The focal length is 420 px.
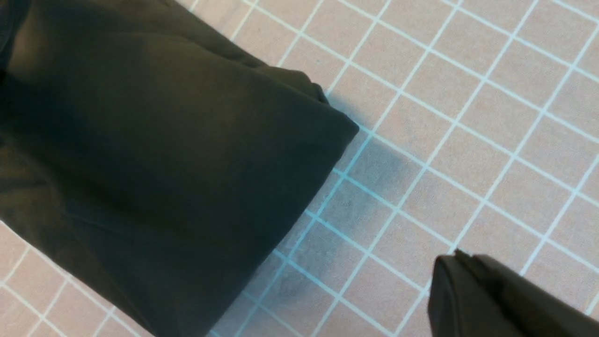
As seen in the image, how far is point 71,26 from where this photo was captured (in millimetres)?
358

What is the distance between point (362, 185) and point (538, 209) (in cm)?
12.6

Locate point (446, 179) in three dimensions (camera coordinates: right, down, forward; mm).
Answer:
(103, 2, 318)

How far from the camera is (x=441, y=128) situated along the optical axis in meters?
0.323

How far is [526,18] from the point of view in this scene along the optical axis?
32.4cm

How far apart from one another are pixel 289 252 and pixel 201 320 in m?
0.082

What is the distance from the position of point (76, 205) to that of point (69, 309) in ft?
0.302

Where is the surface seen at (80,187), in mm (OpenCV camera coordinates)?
(-181, 9, 339)

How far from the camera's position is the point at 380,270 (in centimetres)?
31.7

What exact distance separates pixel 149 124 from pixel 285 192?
0.121 meters

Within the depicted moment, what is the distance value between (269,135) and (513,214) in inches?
7.32

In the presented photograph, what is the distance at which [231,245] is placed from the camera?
316 millimetres

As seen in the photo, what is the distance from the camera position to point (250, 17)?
0.361 meters

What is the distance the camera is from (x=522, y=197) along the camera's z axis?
0.308 m

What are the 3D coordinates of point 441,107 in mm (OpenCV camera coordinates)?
(102, -52, 325)

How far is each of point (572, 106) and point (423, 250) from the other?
150 millimetres

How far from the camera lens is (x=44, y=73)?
1.168 ft

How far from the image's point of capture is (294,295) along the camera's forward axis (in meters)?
0.325
